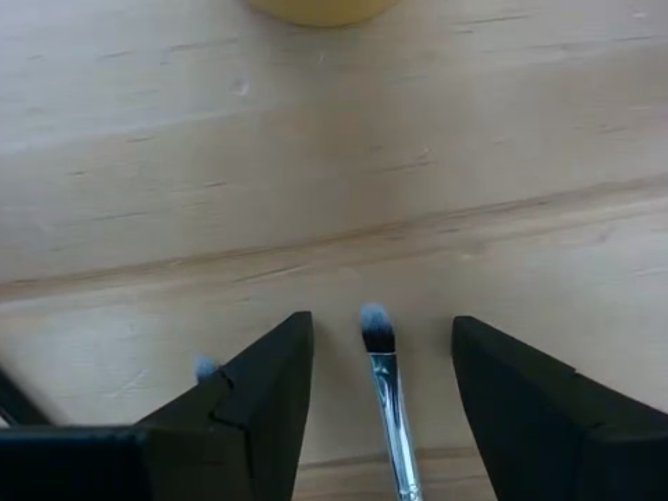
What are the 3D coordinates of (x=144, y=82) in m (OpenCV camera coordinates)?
(-0.042, -0.037, 0.101)

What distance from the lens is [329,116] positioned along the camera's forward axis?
0.328 ft

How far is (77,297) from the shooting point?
0.106 metres

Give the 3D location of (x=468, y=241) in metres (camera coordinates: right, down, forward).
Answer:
(0.030, -0.002, 0.101)

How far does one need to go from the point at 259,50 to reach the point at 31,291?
77 mm

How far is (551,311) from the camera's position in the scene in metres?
0.102

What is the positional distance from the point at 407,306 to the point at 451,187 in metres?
0.029

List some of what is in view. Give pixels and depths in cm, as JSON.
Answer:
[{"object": "paintbrush", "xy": [383, 390], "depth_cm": 10.5}]

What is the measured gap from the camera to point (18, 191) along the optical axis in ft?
0.343

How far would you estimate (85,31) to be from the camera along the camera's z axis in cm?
10.0

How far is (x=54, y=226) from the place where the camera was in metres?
0.105

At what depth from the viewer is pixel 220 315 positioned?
0.105 metres

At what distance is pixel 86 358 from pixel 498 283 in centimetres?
9.8

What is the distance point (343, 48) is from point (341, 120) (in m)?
0.015

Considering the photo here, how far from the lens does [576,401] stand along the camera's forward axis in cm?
6.4
